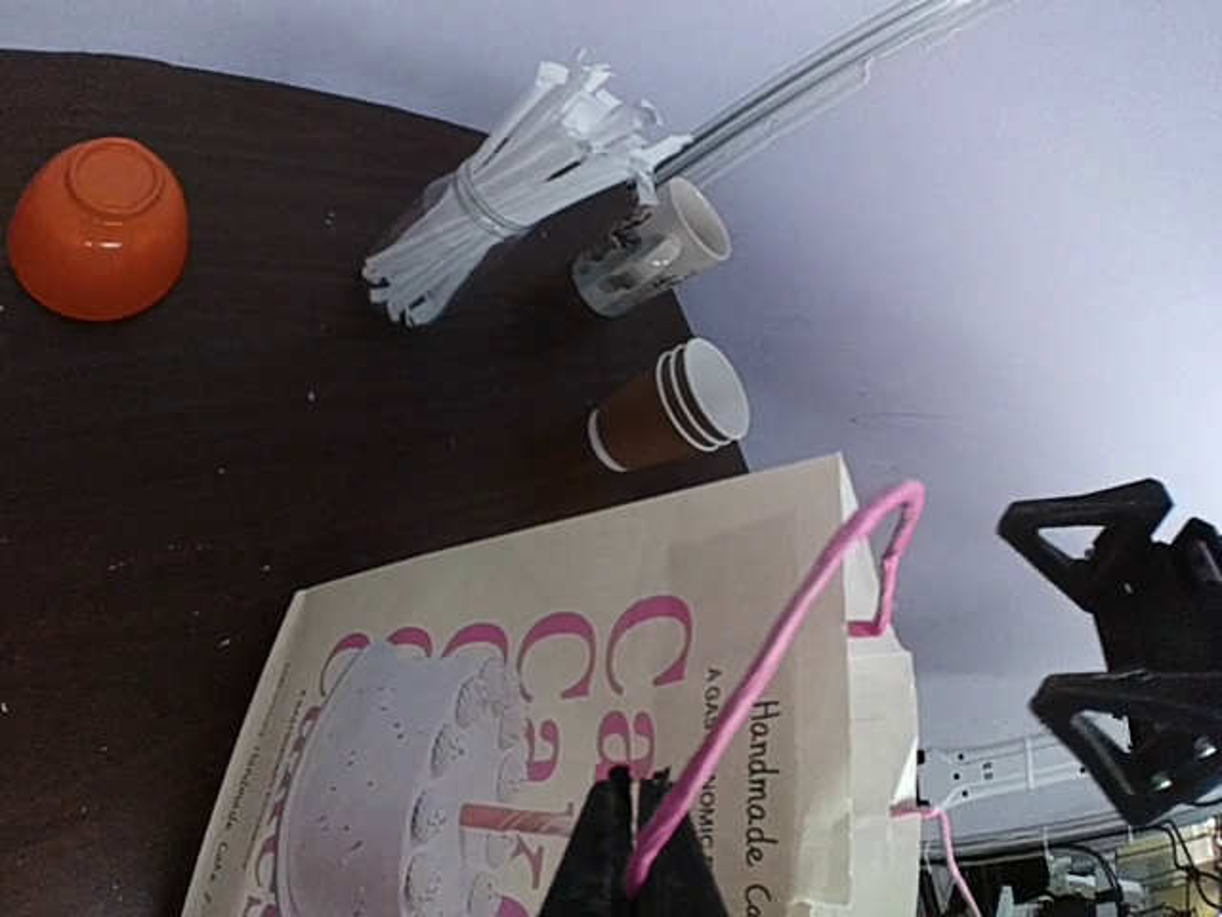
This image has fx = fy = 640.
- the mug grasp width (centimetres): 7.8
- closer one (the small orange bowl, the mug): small orange bowl
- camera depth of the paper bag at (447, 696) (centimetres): 19.5
